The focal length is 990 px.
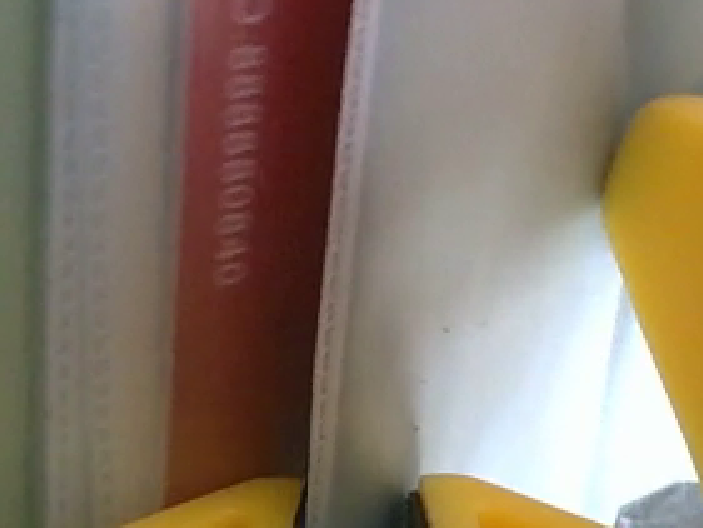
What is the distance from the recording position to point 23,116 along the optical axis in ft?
0.242

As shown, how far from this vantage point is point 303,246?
0.292ft

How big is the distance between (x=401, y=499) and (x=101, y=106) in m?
0.051

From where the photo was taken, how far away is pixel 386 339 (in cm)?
9.4

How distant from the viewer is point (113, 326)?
0.083 m

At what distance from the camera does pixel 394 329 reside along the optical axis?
0.094 metres

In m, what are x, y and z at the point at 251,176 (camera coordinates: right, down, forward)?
(-0.008, -0.008, 0.083)

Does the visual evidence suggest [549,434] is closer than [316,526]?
No

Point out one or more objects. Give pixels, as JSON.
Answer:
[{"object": "clear sleeve", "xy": [474, 178]}]

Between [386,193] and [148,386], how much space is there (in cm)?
2.7

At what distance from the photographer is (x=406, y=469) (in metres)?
0.102

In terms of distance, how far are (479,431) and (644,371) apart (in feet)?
0.115

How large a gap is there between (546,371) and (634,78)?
0.035 metres

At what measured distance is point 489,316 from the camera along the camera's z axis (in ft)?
0.341

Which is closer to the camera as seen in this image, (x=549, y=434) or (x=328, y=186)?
(x=328, y=186)

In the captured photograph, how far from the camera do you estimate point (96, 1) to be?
71 millimetres

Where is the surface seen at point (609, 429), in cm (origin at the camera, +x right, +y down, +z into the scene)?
(3.4, 2.1, 13.3)
